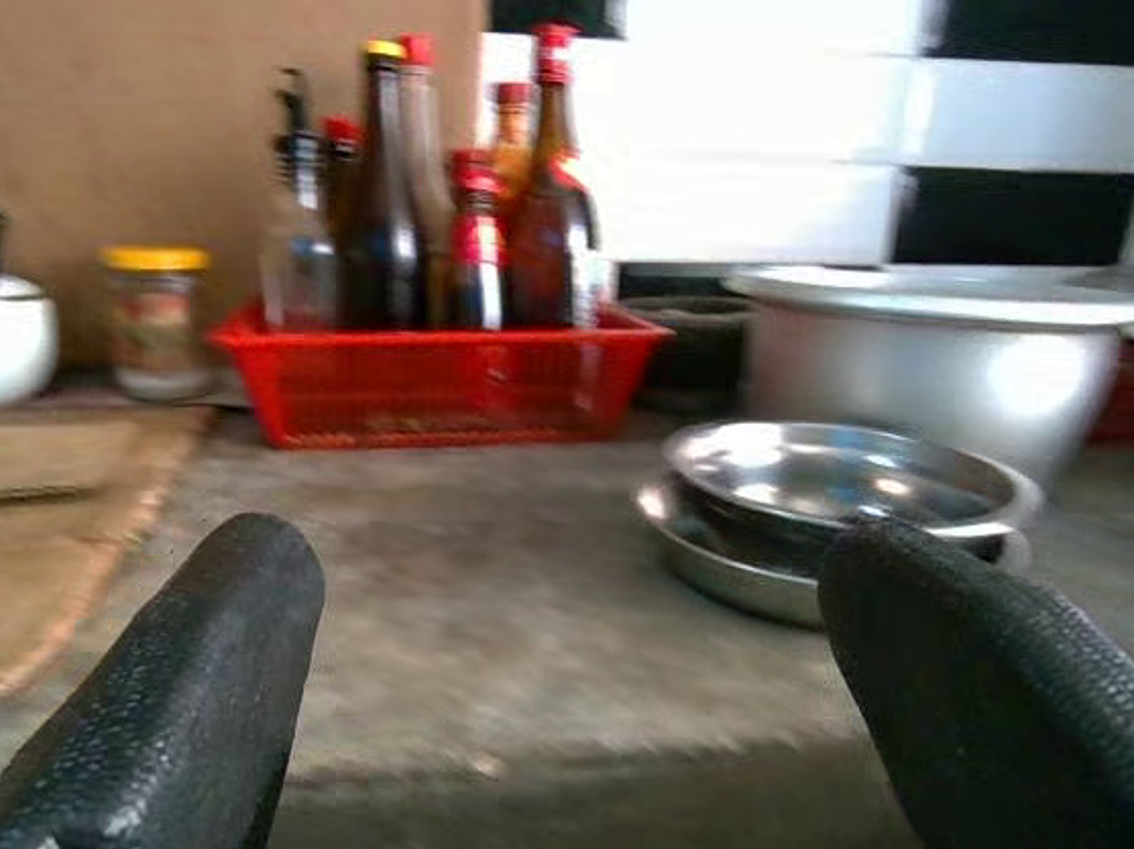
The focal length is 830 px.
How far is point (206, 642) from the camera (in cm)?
6.9
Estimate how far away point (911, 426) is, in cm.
45.8
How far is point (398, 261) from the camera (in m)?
0.575
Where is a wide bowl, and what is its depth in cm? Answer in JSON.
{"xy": [776, 487], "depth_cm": 43.6}
